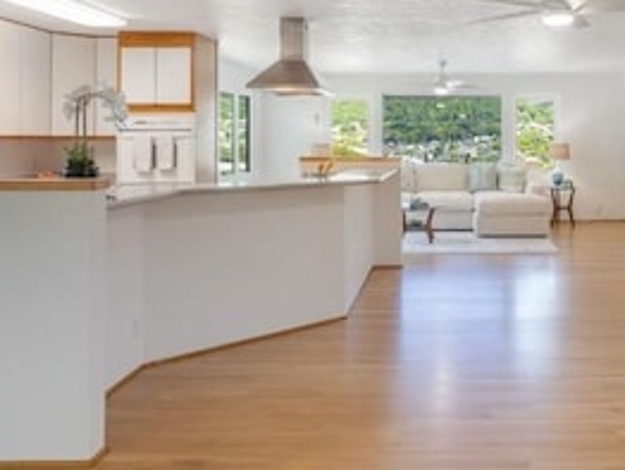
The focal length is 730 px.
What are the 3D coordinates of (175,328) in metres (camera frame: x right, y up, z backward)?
(-0.74, -0.50, -4.49)

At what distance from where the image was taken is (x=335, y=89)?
1159 cm

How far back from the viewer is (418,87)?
37.2ft

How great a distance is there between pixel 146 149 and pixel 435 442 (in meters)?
4.59

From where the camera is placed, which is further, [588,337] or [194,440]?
[588,337]

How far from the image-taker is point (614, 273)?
21.6 ft

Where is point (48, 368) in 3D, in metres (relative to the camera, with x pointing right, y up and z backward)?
(-1.00, -0.50, -3.21)

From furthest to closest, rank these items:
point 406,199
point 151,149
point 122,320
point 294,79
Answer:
point 406,199
point 151,149
point 294,79
point 122,320

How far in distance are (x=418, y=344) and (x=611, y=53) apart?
17.0 ft

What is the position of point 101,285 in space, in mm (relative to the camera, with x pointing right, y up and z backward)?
(-851, -183, -3307)

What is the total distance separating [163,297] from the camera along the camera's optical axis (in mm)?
4418

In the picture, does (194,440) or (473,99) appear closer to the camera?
(194,440)

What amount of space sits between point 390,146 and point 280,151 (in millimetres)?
1755

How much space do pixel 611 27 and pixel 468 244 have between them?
337 centimetres

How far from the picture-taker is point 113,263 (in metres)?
3.90

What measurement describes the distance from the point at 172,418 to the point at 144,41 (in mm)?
4155

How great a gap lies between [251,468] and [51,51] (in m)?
5.08

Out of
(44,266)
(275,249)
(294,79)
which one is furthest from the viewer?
(294,79)

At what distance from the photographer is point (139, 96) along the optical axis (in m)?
6.81

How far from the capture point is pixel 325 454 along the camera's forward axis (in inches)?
122

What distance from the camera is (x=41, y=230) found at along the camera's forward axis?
3.14 m

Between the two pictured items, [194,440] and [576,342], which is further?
[576,342]

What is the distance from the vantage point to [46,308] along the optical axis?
3183mm
